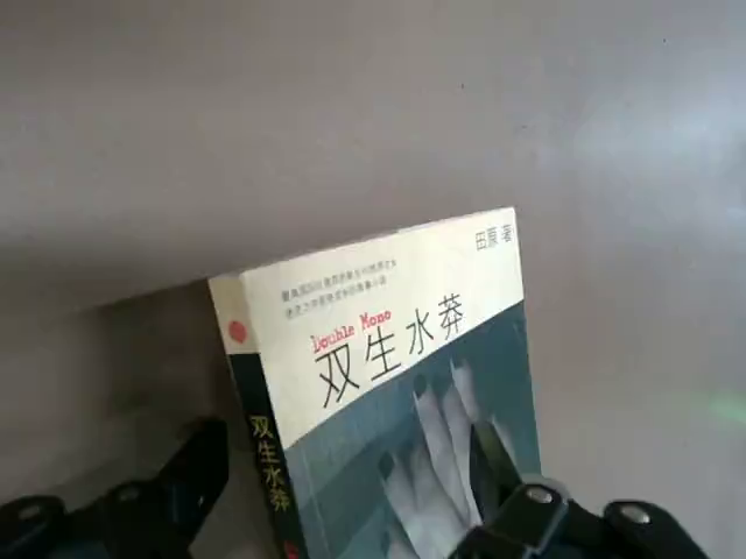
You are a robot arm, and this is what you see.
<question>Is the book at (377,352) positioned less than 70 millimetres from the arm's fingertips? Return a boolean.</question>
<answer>True</answer>
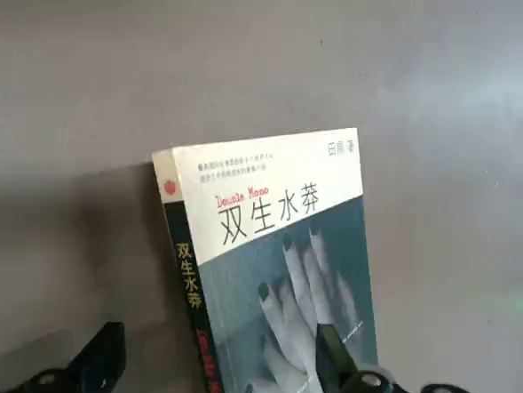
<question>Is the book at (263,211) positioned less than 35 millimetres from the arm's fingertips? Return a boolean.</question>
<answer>False</answer>
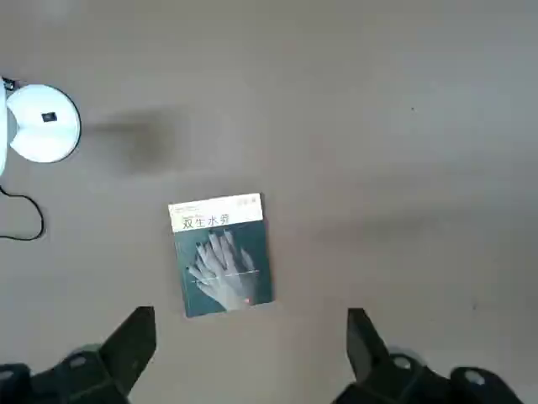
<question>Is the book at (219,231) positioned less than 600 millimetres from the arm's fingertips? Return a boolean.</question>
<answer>True</answer>
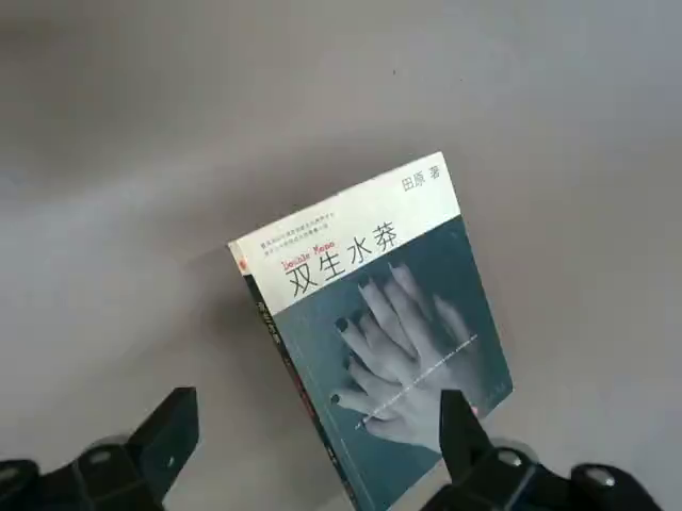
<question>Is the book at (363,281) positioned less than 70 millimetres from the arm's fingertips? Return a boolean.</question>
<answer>False</answer>
